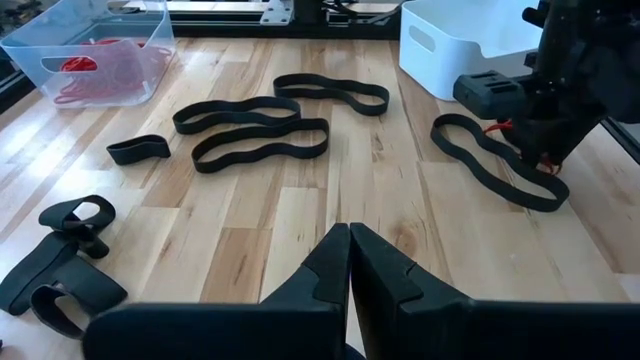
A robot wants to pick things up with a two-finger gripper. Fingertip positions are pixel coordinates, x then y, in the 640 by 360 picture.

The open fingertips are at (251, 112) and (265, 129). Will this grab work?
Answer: No

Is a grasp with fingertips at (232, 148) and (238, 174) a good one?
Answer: Yes

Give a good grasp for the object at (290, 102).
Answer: [[246, 146], [249, 125]]

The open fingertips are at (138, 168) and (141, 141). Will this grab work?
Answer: Yes

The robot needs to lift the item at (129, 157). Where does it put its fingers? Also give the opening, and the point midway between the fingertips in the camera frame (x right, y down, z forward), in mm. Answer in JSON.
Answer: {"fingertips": [[159, 167], [163, 134]], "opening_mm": 55, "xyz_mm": [-169, -34, 339]}

